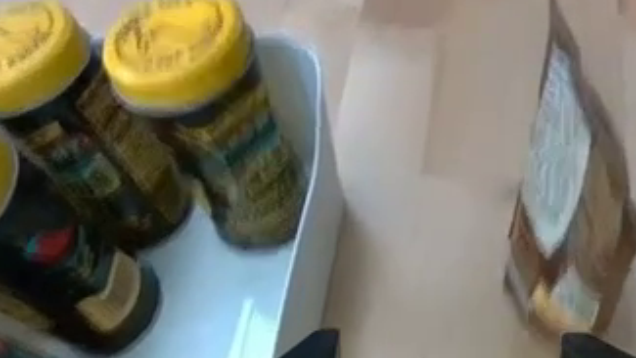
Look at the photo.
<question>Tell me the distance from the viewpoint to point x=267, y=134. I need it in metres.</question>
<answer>0.243 metres</answer>
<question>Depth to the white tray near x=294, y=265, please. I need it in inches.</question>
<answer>8.8 inches</answer>
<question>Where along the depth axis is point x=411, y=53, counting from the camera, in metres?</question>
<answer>0.346 metres</answer>
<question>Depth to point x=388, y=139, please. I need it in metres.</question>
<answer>0.317 metres</answer>
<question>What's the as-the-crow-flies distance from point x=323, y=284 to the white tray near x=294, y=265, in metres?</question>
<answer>0.048 metres</answer>
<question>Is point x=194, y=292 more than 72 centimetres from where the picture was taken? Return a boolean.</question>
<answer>false</answer>
